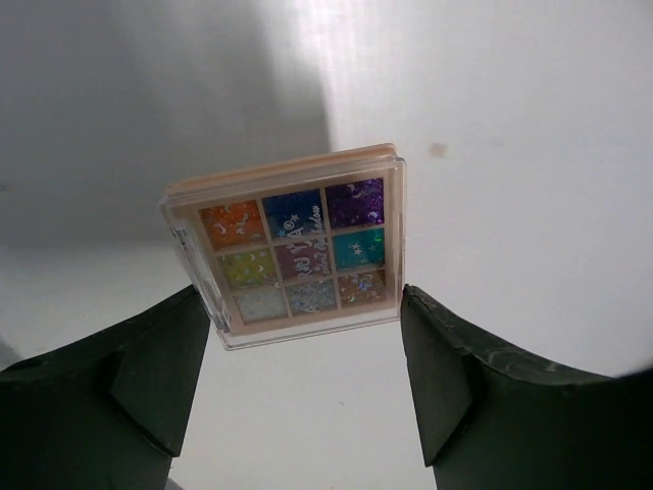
Input: Let me check the distance from the glitter palette at x=292, y=251 to point x=468, y=430.
[1] 6.5 cm
[2] 1.6 cm
[3] 3.3 cm
Output: 1
Input: Checking: how far is the glitter palette at x=292, y=251 from my camera right now?
[1] 25.8 cm
[2] 55.9 cm
[3] 11.9 cm
Output: 3
Input: which is deeper point x=54, y=140 or point x=468, y=430
[1] point x=468, y=430
[2] point x=54, y=140
Output: 2
Input: Point x=451, y=16 — depth?
[1] 27.3 cm
[2] 13.8 cm
[3] 9.9 cm
[4] 19.4 cm
Output: 2
Input: Identify the one closer to the camera: point x=133, y=300 or point x=262, y=236.
[1] point x=262, y=236
[2] point x=133, y=300
Output: 1
Input: Range to point x=185, y=175?
[1] 14.9 cm
[2] 10.0 cm
Output: 1
Input: Please verify whether the lens is less than 20 cm from point x=353, y=305.
[1] No
[2] Yes
Output: 2
